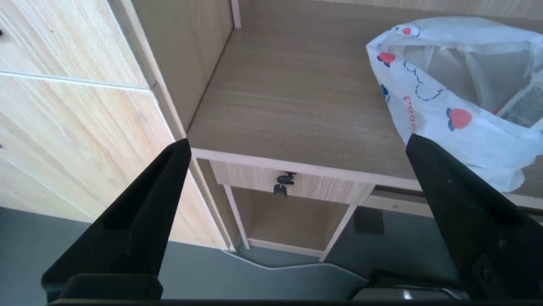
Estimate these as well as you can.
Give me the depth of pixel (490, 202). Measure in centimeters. Somewhere near 8.7 centimeters.
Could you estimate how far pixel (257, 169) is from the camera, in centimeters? Looks like 48.1 centimeters.
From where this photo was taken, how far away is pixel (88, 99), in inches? Maybe 15.4 inches.
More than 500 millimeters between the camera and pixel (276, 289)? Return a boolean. true
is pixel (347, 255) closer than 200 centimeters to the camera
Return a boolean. true
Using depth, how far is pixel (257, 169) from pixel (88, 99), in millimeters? Estimated: 271 millimeters.
